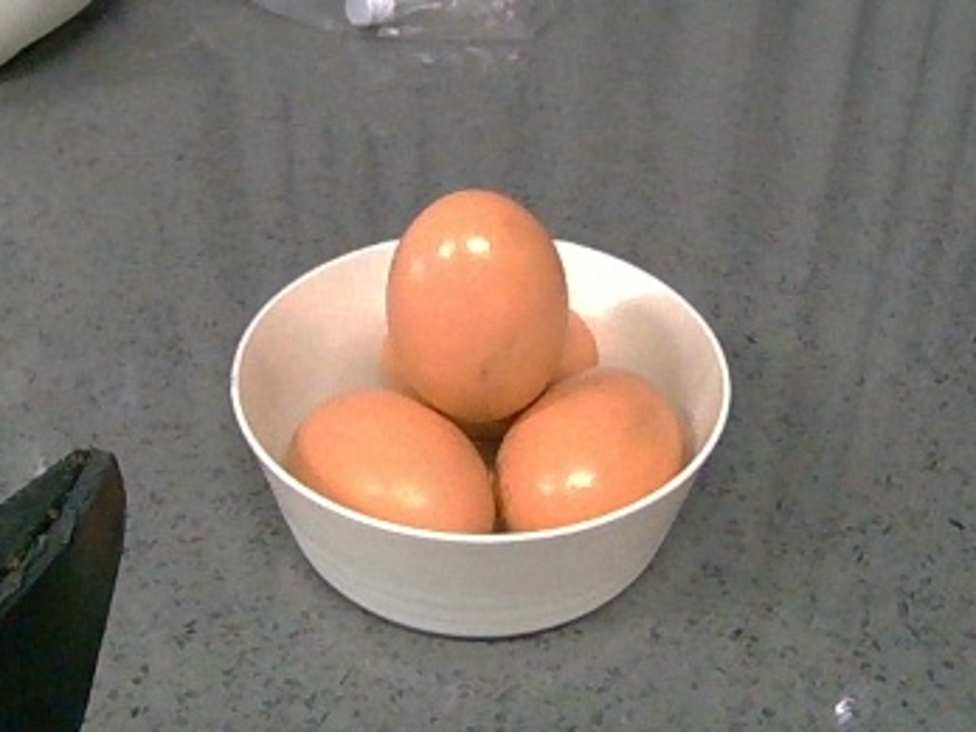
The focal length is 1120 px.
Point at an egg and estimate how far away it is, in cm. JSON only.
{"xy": [600, 440], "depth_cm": 25.0}
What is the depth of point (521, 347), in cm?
25.5
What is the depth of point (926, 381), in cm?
34.6
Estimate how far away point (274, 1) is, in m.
0.628
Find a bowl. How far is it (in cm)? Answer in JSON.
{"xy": [307, 347], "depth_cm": 29.6}
